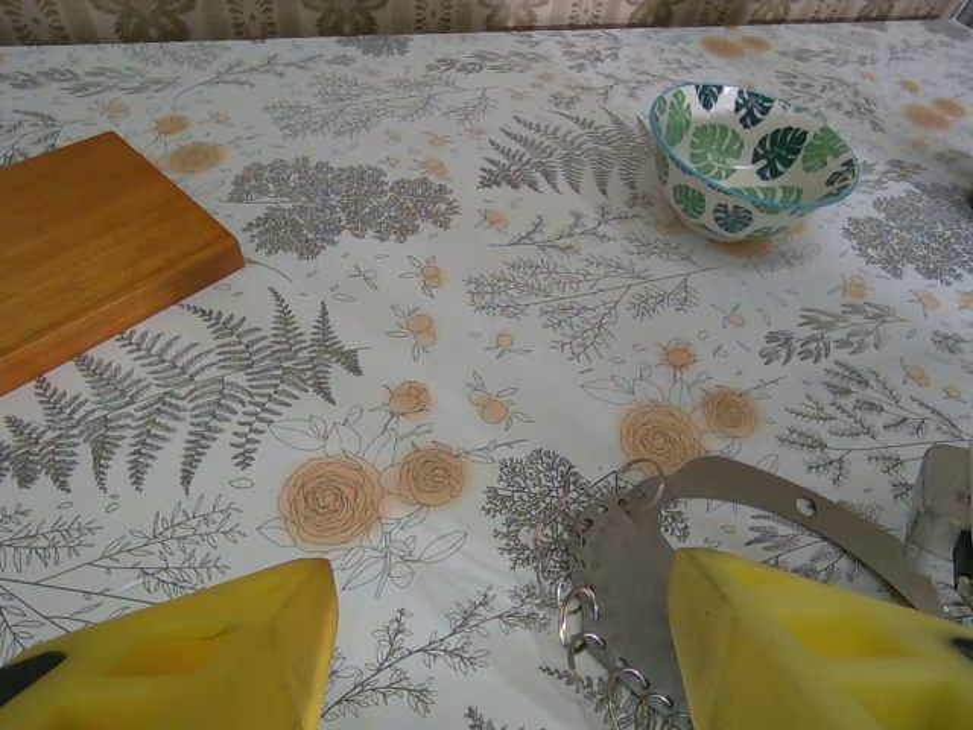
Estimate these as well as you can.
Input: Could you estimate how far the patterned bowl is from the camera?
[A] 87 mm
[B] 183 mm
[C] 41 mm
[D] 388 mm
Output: D
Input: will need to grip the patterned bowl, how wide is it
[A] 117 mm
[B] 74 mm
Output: A
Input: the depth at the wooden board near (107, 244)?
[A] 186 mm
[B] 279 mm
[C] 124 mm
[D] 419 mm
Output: B
